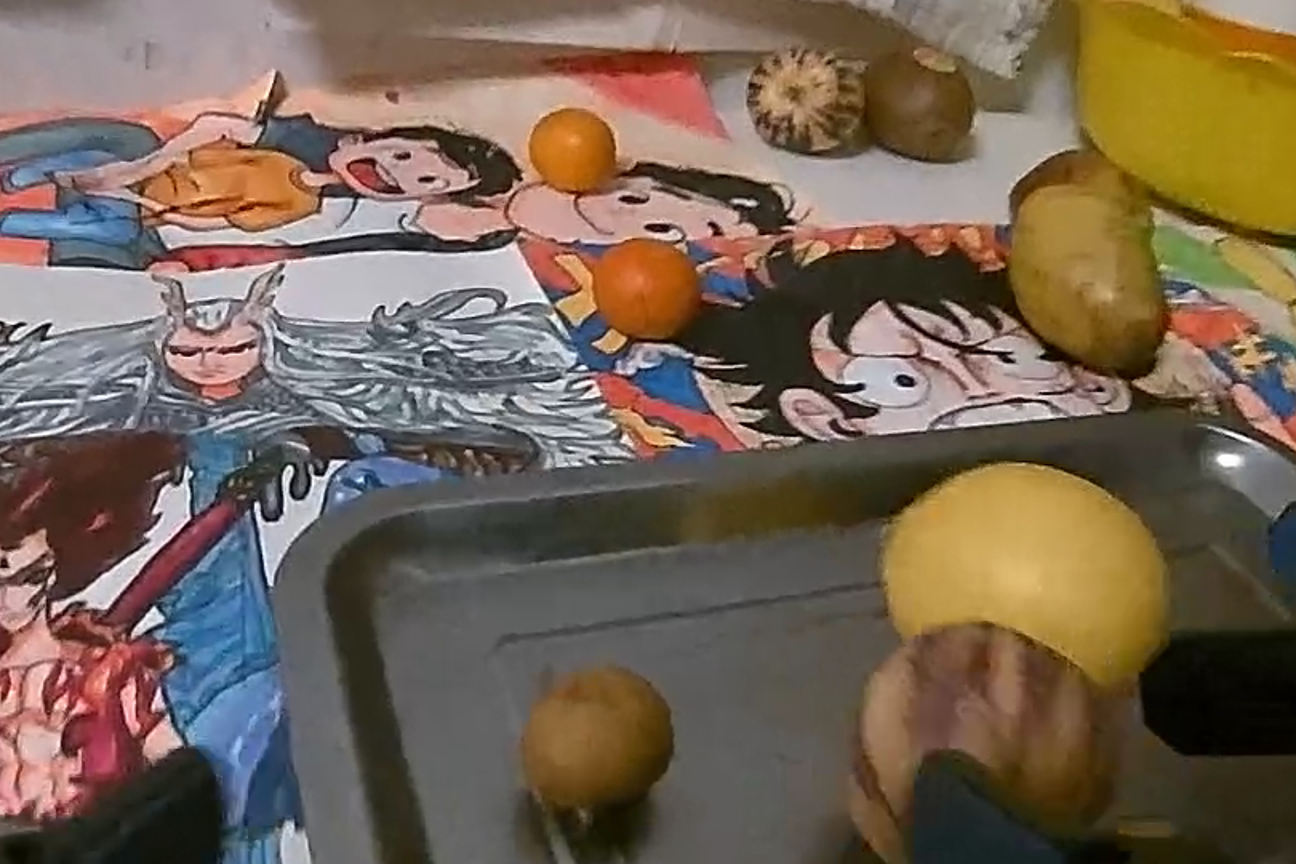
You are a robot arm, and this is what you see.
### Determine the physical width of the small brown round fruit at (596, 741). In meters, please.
0.028 meters

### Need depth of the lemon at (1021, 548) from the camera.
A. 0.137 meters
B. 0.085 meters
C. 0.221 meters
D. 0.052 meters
C

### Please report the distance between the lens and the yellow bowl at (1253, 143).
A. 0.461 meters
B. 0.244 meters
A

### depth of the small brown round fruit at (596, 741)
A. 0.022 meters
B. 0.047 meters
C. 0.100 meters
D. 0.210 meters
D

